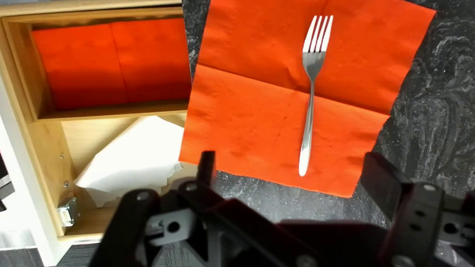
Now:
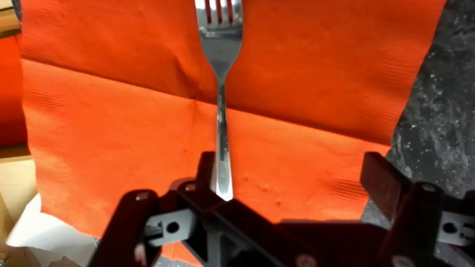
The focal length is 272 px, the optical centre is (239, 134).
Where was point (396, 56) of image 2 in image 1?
[395, 72]
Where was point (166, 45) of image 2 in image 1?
[284, 61]
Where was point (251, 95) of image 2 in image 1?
[324, 88]
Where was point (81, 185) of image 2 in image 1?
[217, 139]
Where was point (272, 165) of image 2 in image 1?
[330, 125]
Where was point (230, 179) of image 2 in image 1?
[308, 133]
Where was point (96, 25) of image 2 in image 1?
[246, 48]
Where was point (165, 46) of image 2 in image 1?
[283, 62]
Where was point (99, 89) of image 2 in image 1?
[241, 83]
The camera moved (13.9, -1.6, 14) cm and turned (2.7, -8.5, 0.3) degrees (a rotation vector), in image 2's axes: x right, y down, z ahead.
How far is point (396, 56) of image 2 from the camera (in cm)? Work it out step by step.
In image 1: (395, 72)
Lens distortion: small
Corrected for the turn = (395, 72) rotated by (-2.7, 8.5, -0.3) degrees = (452, 79)
Disparity in x = 452 - 396 = 56 px
Pixels from centre = 452 - 239 = 213 px
Depth = (focal length * move right - pixels from centre * move ahead) / disparity = (272 * 13.9 - 213 * 14) / 56 = (3780.8 - 2982) / 56 = 798.8 / 56 = 14.3 cm
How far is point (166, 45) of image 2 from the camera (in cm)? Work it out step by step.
In image 1: (284, 61)
Lens distortion: small
Corrected for the turn = (284, 61) rotated by (-2.7, 8.5, -0.3) degrees = (326, 72)
Disparity in x = 326 - 166 = 160 px
Pixels from centre = 326 - 239 = 87 px
Depth = (focal length * move right - pixels from centre * move ahead) / disparity = (272 * 13.9 - 87 * 14) / 160 = (3780.8 - 1218) / 160 = 2562.8 / 160 = 16.0 cm
